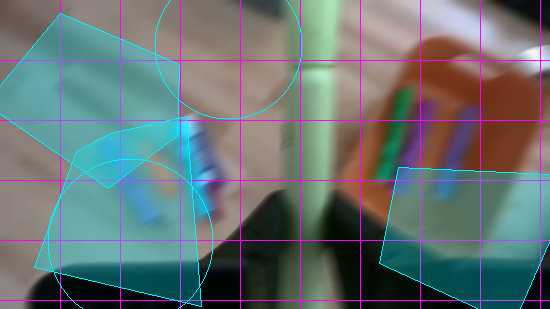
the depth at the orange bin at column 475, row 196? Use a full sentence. From the lens, the orange bin at column 475, row 196 is about 29.5 centimeters away.
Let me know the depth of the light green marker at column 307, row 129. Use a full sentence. The camera sees the light green marker at column 307, row 129 at a depth of 8.7 centimeters.
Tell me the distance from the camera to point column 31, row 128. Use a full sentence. The distance between the lens and point column 31, row 128 is 36.0 centimeters.
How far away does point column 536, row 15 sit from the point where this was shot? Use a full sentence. The estimated depth of point column 536, row 15 from the camera is 35.6 centimeters.
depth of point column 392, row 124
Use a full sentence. In this image, the depth of point column 392, row 124 is roughly 33.6 centimeters.
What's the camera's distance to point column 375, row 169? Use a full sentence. The photo places point column 375, row 169 at a depth of 33.9 centimeters.
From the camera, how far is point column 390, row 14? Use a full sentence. By my estimate, point column 390, row 14 is 37.5 centimeters from the camera.
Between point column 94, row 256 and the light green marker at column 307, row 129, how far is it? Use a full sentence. The real-world distance between the light green marker at column 307, row 129 and point column 94, row 256 is approximately 36.6 centimeters.
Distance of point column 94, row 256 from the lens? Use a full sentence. From the viewpoint of this photo, point column 94, row 256 is 33.5 centimeters away.
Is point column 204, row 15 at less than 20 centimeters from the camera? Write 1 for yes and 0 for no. 0
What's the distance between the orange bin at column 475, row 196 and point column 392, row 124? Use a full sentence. distance from the orange bin at column 475, row 196 to point column 392, row 124 is roughly 11.7 centimeters
